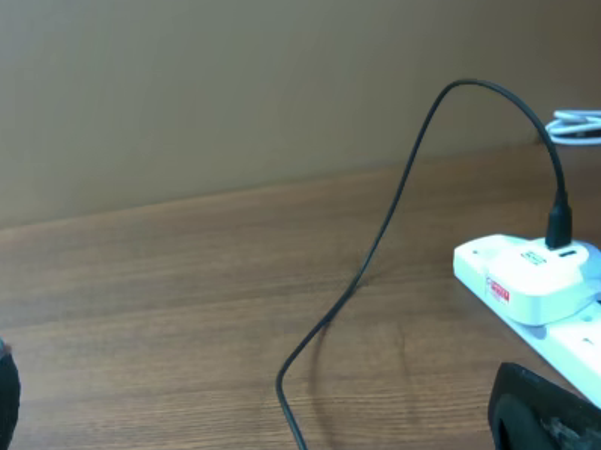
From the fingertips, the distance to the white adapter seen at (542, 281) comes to 10.3 in.
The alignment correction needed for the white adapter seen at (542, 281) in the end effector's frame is 6.7 in to the right and 3.6 in down.
